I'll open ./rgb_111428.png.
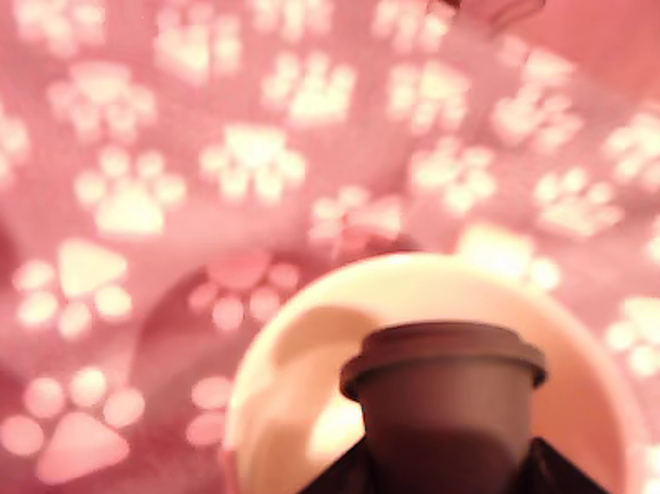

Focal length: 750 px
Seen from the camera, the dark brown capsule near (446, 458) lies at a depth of 4.2 inches.
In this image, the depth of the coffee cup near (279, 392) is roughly 6.1 inches.
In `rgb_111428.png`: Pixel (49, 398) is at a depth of 8.3 inches.
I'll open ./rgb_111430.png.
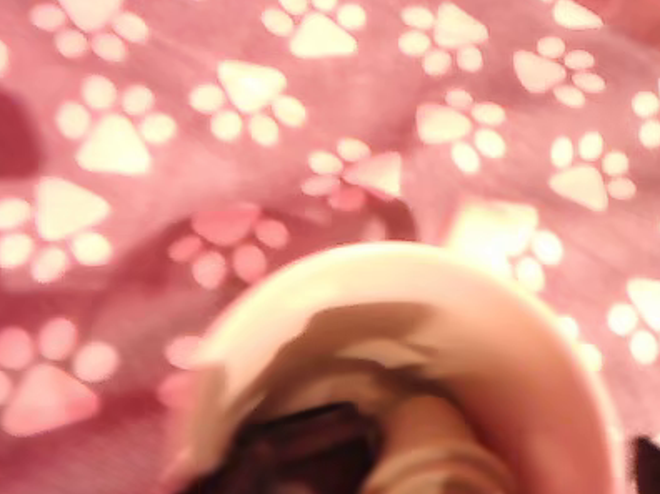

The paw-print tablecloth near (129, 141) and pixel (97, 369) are 2.8 inches apart.
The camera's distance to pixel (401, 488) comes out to 6.1 inches.
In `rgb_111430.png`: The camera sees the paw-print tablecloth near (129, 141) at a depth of 9.3 inches.
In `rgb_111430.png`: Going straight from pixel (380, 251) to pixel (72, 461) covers 4.1 inches.
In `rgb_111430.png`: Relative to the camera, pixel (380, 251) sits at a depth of 5.9 inches.
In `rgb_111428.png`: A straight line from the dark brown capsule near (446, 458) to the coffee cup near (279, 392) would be 2.2 inches long.
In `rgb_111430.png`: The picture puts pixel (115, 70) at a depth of 9.7 inches.
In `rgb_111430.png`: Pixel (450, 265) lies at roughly 5.9 inches from the camera.
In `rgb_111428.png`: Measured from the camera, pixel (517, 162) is 10.8 inches away.
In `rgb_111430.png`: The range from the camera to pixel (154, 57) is 9.8 inches.
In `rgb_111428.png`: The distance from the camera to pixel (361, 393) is 4.7 inches.
